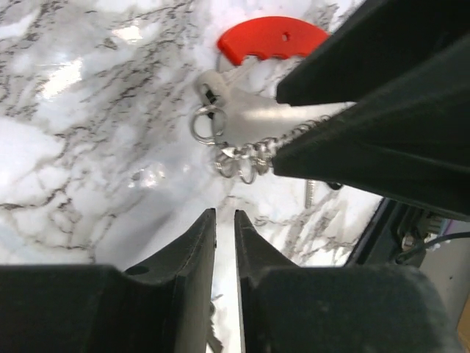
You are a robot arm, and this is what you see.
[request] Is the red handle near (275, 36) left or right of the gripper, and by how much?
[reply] To be in line with the red handle near (275, 36), the fingertips should slide 3.4 cm to the right.
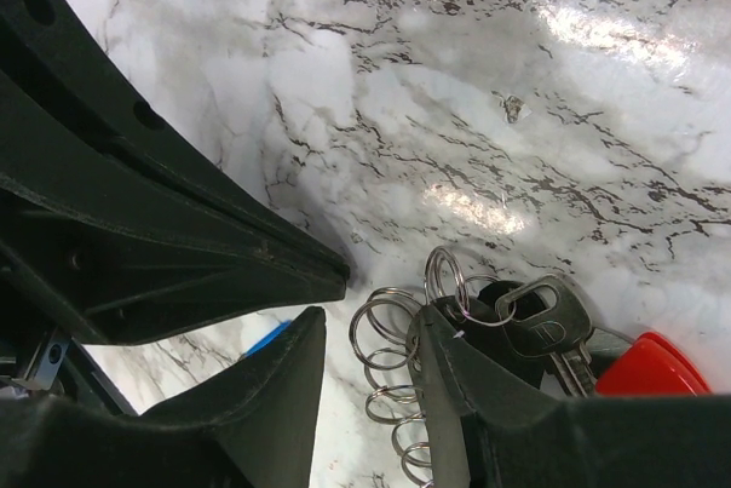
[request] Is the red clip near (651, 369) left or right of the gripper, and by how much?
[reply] To be in line with the red clip near (651, 369), the fingertips should slide 6.8 cm to the right.
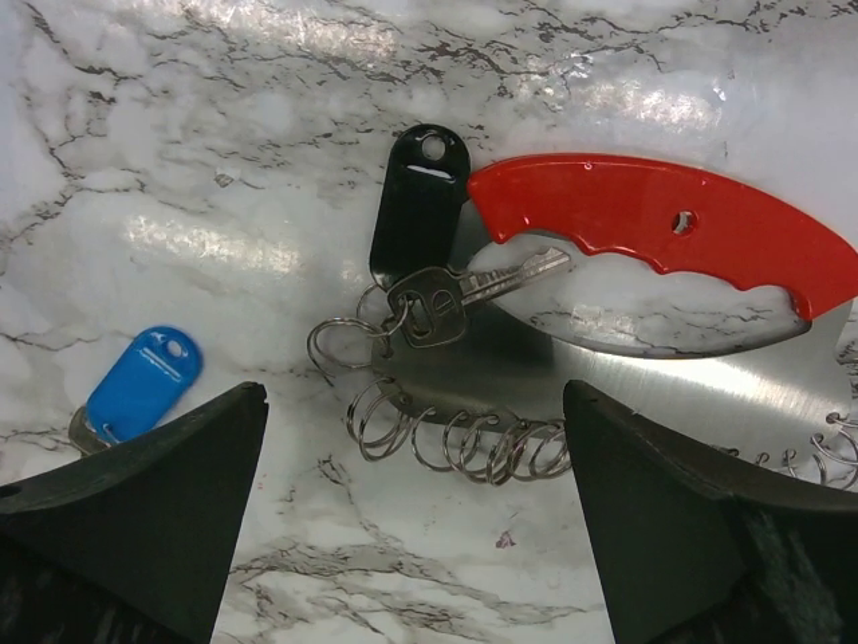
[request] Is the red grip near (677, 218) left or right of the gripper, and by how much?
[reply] To be in line with the red grip near (677, 218), the fingertips should slide 7.4 cm to the right.
